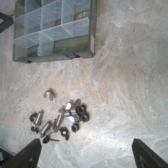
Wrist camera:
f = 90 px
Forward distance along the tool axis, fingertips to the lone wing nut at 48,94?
0.206 metres
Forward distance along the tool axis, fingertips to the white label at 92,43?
0.190 metres
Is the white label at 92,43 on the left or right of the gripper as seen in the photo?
Right
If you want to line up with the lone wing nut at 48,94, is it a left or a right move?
Left
